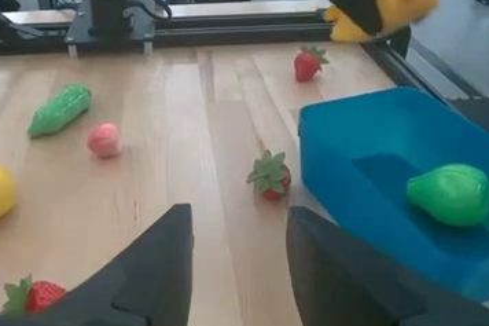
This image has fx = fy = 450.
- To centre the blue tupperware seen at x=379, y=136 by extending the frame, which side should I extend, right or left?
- right
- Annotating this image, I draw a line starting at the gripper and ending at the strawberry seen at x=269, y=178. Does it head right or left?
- right
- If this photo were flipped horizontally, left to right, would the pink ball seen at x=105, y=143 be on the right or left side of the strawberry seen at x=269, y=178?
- right
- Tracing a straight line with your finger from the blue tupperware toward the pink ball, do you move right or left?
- left
